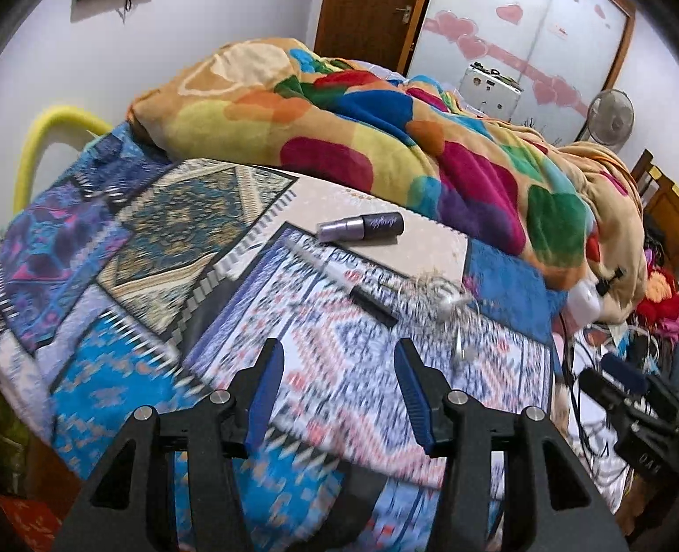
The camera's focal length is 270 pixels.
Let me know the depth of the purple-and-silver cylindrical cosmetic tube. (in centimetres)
25.1
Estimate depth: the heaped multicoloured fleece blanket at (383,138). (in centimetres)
35.4
